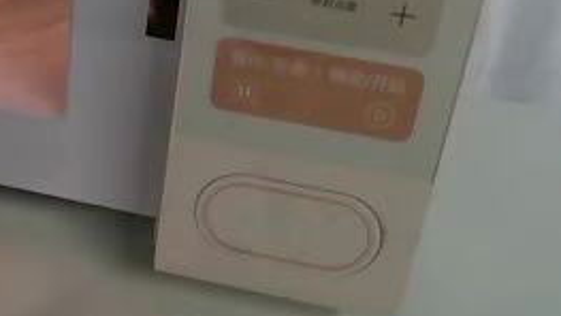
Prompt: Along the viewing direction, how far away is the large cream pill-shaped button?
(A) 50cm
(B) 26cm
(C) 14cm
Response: B

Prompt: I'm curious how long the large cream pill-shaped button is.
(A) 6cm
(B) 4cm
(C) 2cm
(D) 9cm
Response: A

